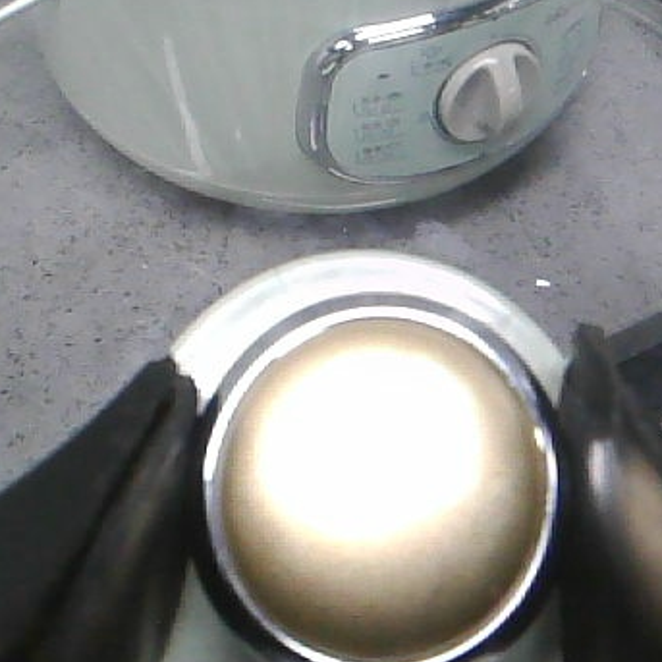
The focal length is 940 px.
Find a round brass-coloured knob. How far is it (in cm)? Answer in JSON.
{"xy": [381, 471], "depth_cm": 10.4}
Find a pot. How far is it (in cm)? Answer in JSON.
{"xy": [385, 93], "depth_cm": 30.8}
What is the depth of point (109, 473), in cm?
8.7
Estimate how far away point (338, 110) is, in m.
0.312
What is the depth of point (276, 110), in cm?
31.8
